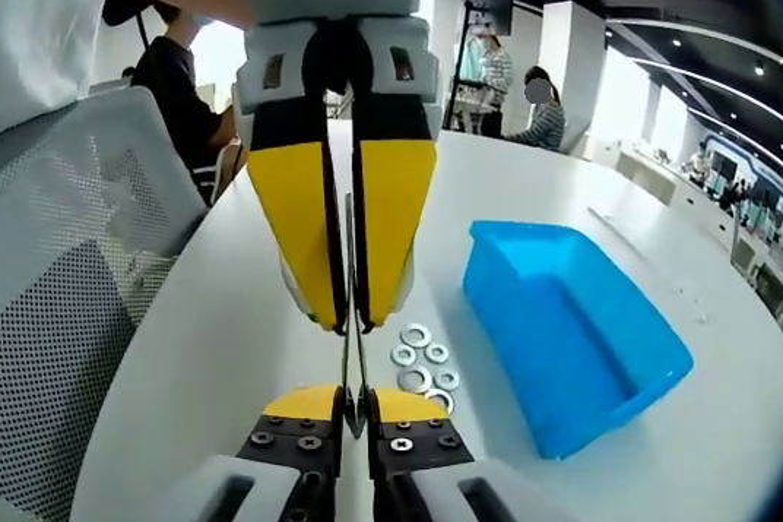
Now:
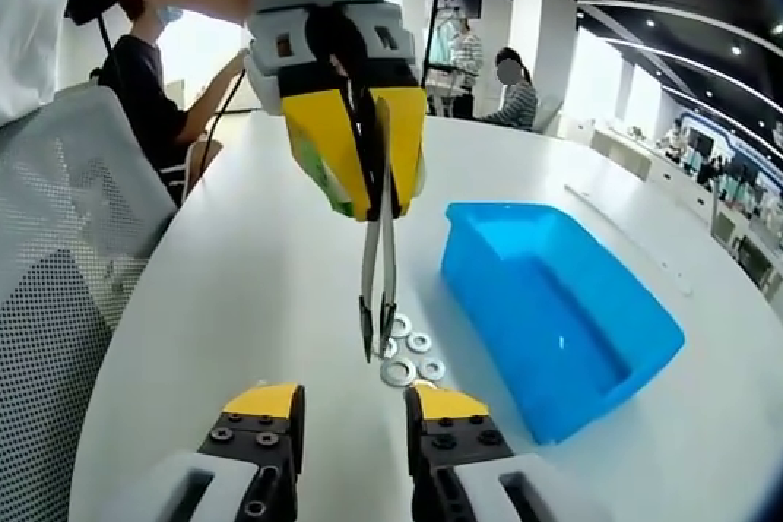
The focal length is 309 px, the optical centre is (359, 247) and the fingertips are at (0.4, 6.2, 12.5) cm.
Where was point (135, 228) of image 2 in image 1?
[164, 225]
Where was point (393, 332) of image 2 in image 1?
[411, 342]
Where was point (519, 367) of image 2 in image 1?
[531, 383]
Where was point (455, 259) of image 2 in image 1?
[476, 275]
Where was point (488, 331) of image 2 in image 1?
[504, 346]
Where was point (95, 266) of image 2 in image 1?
[121, 259]
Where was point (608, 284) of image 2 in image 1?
[623, 307]
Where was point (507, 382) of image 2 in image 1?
[518, 396]
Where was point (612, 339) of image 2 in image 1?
[623, 360]
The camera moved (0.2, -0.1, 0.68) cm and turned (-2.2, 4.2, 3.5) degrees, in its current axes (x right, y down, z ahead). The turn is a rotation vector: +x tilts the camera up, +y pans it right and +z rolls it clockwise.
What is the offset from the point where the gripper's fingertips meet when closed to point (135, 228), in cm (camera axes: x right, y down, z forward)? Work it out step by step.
In image 1: (164, 225)
Lens distortion: too large to triangulate
Depth by eye ≈ 23.1 cm
Right of the camera ≈ -20.7 cm
Down from the camera ≈ -1.7 cm
From the fingertips = (right, down, depth) - fingertips = (-20.7, -1.7, 23.1) - (0.4, 6.2, 12.5) = (-21.1, -7.9, 10.6) cm
Between the fingers? no
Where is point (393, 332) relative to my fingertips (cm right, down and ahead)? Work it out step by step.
In image 1: (411, 342)
Lens distortion: small
Without the rotation = (411, 342) rotated by (2.2, -4.2, -3.5) degrees = (393, 326)
Shift in y = 326 - 332 = -6 px, too small to triangulate
Depth by eye ≈ 17.8 cm
Right of the camera ≈ 2.1 cm
Down from the camera ≈ 5.0 cm
From the fingertips = (right, down, depth) - fingertips = (2.1, 5.0, 17.8) - (0.4, 6.2, 12.5) = (1.7, -1.2, 5.3) cm
Between the fingers? no
